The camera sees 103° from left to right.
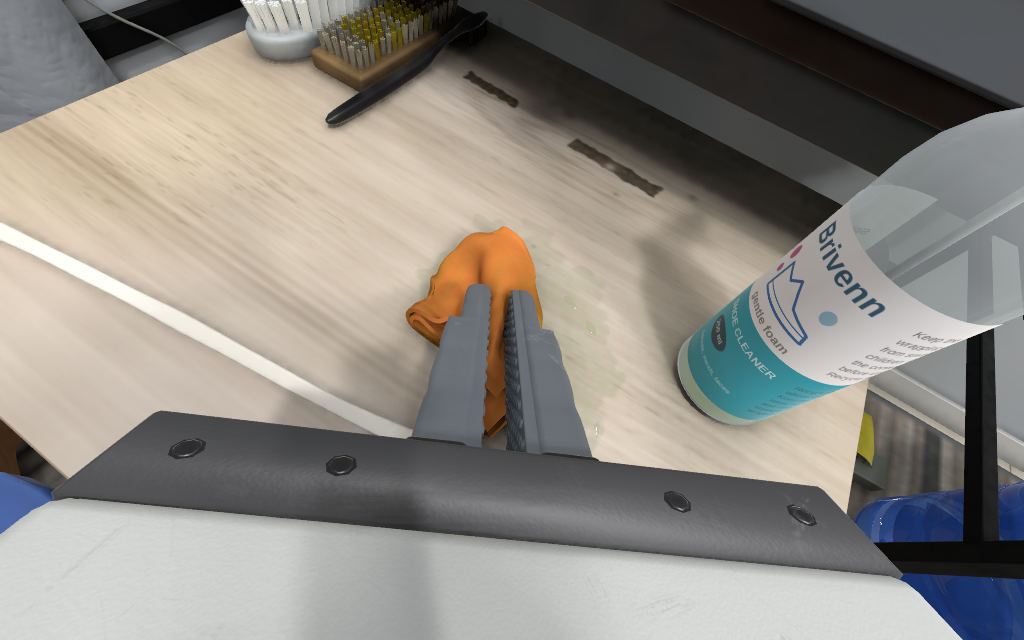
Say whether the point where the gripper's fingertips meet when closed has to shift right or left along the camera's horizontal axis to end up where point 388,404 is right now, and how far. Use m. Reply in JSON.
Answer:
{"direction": "left", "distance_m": 0.050}

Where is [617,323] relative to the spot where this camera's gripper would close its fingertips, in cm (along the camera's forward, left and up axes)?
(2.6, -6.7, -0.7)

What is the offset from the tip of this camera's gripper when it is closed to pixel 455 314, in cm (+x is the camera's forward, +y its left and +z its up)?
(0.4, 2.2, -0.2)

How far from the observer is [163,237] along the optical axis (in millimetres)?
217

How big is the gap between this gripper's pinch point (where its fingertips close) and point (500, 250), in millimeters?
33

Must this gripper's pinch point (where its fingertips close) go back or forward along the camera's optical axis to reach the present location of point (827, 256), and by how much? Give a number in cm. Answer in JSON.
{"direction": "back", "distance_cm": 7.4}

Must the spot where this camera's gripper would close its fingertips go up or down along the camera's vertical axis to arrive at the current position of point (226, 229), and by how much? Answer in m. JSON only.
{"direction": "up", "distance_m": 0.044}

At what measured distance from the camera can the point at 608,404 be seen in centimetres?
20.9

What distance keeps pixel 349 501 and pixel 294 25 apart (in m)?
0.35

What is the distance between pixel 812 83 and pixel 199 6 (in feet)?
2.51

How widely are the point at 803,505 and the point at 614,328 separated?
0.16 m

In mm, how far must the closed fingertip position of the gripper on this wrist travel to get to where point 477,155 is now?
132

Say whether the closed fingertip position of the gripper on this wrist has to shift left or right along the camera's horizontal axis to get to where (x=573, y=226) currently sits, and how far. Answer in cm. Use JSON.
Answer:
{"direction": "right", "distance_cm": 4.7}

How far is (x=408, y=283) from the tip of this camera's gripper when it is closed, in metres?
0.05

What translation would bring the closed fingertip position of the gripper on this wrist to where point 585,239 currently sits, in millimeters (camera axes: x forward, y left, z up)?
(53, -54, 46)

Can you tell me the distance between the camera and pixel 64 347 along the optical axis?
7.22 inches

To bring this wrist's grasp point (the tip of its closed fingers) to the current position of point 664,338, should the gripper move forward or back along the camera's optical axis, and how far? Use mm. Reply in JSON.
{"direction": "forward", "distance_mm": 26}

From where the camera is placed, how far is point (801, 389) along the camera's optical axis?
0.16 m

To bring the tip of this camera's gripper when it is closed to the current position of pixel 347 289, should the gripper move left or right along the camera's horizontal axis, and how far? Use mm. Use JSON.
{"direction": "left", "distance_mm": 80}

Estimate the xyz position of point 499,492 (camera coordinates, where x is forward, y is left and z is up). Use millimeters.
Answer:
(69, 2, -29)
